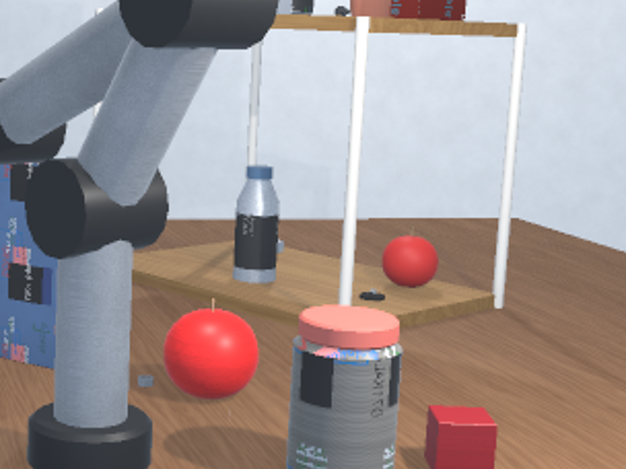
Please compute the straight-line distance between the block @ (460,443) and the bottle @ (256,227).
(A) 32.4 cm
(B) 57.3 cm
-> B
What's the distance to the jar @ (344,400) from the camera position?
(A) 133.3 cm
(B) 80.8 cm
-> B
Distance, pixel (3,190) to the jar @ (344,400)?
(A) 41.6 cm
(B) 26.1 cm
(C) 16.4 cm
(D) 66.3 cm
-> A
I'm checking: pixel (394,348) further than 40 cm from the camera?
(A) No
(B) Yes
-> B
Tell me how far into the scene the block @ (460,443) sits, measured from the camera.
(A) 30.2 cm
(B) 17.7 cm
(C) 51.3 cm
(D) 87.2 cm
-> D
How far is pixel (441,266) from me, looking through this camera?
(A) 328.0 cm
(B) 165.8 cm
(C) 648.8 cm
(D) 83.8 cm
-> B
